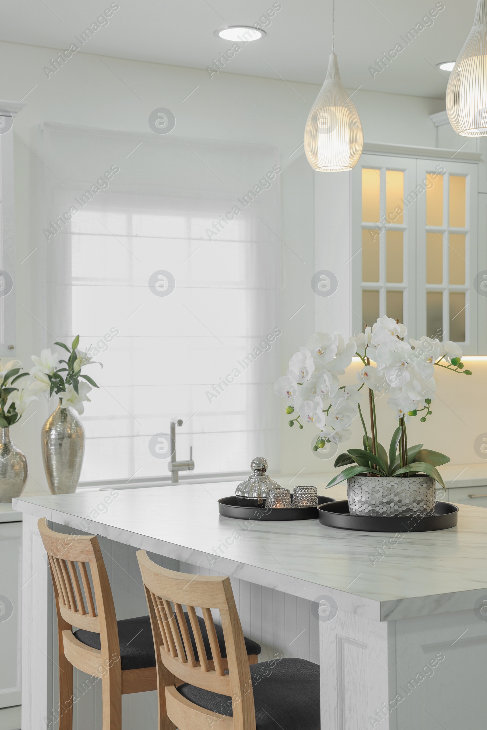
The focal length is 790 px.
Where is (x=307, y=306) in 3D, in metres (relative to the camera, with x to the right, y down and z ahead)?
(0.33, -0.30, 4.02)

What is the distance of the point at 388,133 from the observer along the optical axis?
4227mm

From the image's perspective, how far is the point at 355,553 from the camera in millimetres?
1569

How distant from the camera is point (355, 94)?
4.16m

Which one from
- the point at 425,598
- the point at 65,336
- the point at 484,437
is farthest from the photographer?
the point at 484,437

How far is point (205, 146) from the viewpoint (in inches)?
150

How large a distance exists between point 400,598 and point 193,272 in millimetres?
2757

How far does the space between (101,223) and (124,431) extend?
96 centimetres

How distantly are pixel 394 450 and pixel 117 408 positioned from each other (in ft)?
6.52

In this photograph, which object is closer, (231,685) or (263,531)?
(231,685)

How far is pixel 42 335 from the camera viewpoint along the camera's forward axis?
3.49m

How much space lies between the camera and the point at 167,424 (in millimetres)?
3734

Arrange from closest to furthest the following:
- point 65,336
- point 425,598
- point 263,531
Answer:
point 425,598 → point 263,531 → point 65,336

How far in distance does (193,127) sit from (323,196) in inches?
28.6

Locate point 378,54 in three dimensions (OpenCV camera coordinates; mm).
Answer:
(628, -1447, 3705)

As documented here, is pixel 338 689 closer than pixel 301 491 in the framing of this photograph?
Yes

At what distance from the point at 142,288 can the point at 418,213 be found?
1412 mm

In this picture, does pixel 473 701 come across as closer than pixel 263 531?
Yes

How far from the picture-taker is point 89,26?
332 centimetres

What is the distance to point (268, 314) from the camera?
155 inches

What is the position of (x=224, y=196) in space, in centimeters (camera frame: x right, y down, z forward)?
(-9, -82, 385)

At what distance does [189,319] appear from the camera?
3.79m

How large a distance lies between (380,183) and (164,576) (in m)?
2.76
